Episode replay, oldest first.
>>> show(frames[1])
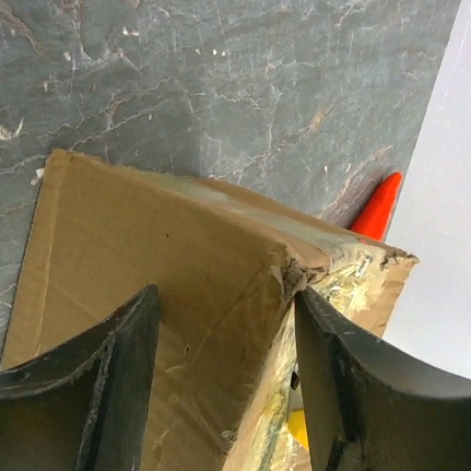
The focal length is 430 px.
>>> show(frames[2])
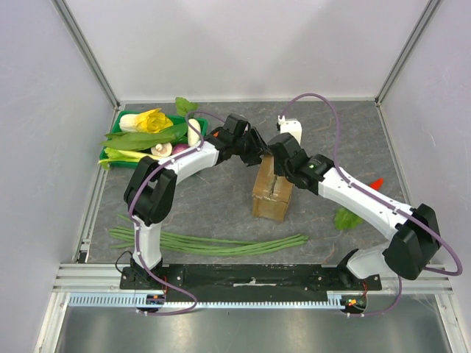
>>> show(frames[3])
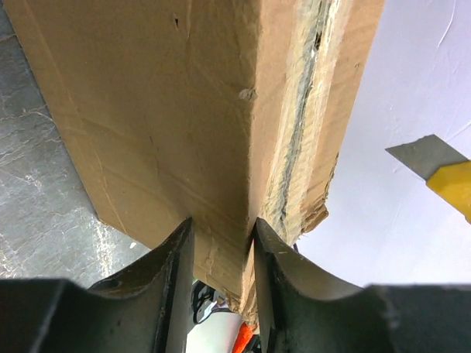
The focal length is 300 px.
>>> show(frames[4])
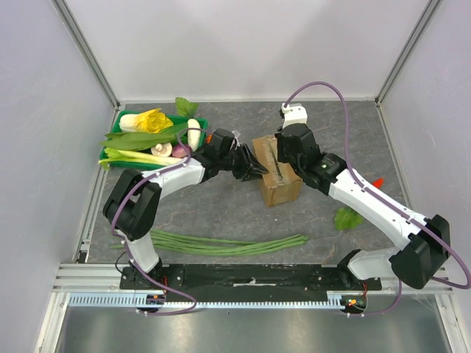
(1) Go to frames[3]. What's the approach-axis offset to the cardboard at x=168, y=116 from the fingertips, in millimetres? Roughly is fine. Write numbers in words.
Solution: Ten millimetres.
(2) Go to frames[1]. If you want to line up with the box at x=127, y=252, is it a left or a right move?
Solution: Left.
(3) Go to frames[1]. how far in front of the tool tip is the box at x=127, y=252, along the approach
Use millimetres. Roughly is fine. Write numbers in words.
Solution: Twenty-three millimetres.
